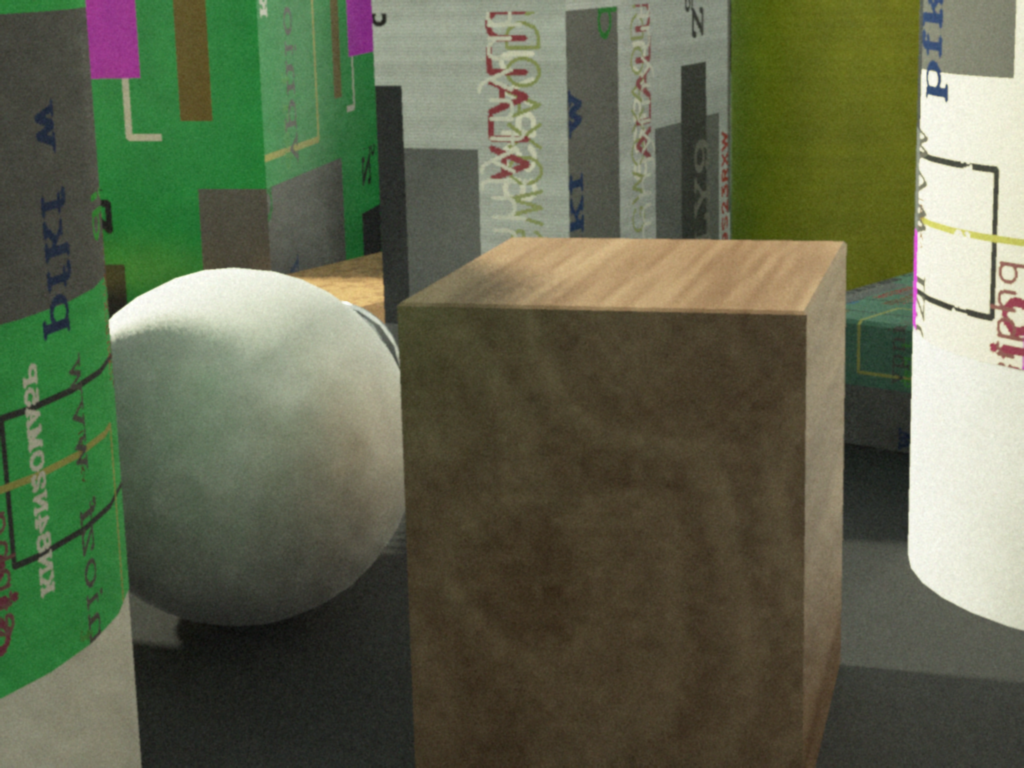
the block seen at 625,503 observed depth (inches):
9
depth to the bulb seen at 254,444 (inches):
10
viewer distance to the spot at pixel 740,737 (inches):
9
